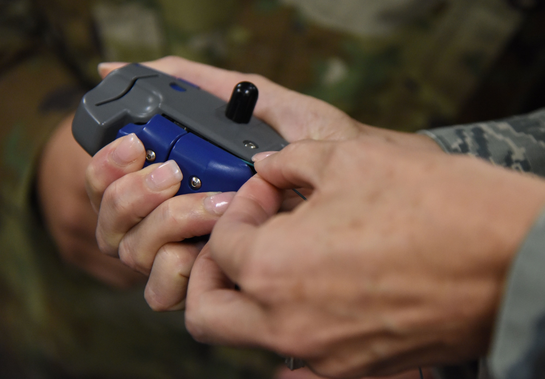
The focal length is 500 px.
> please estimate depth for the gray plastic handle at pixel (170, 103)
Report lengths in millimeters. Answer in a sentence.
Seen from the camera, the gray plastic handle at pixel (170, 103) lies at a depth of 208 millimeters.
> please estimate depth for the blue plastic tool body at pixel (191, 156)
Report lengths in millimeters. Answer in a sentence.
Seen from the camera, the blue plastic tool body at pixel (191, 156) lies at a depth of 191 millimeters.
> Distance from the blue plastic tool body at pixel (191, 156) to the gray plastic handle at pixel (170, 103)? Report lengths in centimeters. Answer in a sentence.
The direct distance between the gray plastic handle at pixel (170, 103) and the blue plastic tool body at pixel (191, 156) works out to 3 centimeters.
